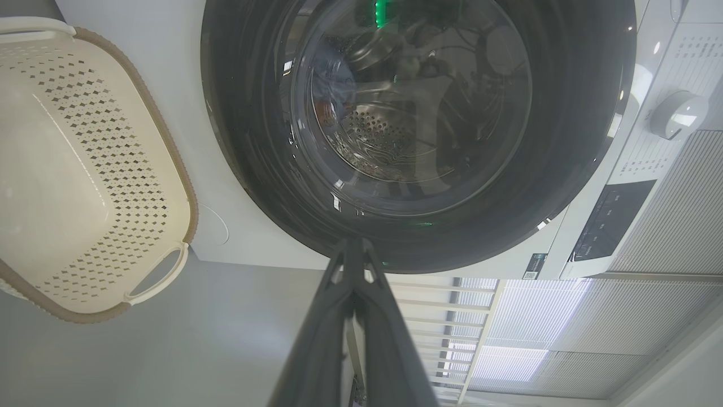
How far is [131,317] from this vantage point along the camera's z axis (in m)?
0.44

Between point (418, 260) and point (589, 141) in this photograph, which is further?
point (418, 260)

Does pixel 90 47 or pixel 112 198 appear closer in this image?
pixel 90 47

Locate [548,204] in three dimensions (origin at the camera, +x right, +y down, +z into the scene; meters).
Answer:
(0.238, 0.010, 0.349)

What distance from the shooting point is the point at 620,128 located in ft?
1.02

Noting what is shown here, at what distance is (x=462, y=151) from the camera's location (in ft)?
1.28

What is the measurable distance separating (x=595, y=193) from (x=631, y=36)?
7.60 inches

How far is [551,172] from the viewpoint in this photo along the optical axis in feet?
1.10

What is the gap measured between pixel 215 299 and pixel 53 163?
418 mm

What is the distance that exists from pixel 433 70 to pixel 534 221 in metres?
0.24

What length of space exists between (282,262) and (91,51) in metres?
0.40

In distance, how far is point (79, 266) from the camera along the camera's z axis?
0.36m

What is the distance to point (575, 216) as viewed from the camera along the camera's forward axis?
383 millimetres

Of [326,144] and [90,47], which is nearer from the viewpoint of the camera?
[90,47]

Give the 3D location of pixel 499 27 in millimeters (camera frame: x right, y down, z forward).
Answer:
(146, -181, 288)

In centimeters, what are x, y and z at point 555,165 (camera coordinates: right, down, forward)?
(23.5, -3.8, 33.1)

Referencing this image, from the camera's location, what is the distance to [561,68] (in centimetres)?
28.8

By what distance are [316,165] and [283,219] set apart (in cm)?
9.3

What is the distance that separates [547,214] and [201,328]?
27.51 inches

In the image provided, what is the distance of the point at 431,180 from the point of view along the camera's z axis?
0.42 meters

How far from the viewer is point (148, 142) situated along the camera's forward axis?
0.37 m
